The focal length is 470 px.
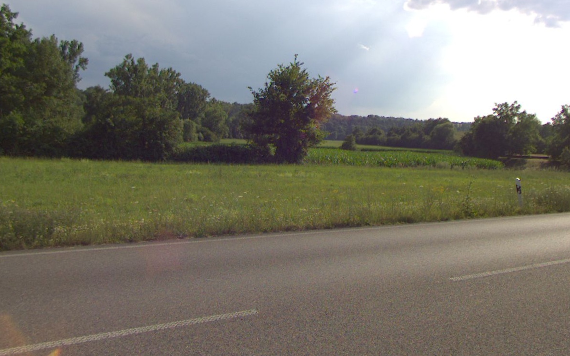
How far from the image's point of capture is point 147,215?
9365 millimetres

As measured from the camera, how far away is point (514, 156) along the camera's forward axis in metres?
77.1

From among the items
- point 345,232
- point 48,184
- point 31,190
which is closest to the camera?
point 345,232

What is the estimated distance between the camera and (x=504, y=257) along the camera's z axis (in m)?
7.51

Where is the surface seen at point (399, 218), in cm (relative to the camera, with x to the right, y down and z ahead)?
(276, 93, 1161)

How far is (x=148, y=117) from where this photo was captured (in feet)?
127

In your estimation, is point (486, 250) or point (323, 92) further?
point (323, 92)

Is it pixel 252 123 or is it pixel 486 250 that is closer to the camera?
pixel 486 250

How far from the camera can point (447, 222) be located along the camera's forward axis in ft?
36.3

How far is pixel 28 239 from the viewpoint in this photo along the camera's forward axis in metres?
7.34

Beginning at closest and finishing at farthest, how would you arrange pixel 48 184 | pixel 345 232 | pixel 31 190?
1. pixel 345 232
2. pixel 31 190
3. pixel 48 184

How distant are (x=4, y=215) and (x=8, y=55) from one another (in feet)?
175

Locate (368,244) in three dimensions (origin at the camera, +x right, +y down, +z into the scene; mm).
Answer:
(1410, 1076, 8069)

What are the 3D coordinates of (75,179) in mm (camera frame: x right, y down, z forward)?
(-6985, 39, 15540)

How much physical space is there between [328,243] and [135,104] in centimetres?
3288

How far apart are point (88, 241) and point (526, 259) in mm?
6921

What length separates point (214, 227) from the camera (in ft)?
30.2

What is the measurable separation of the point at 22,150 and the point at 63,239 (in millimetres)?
32228

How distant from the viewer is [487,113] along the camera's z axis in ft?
249

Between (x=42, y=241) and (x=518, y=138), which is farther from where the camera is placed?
(x=518, y=138)

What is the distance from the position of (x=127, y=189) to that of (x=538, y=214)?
11.5 meters

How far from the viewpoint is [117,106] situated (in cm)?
3707

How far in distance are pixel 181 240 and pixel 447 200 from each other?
8952 millimetres
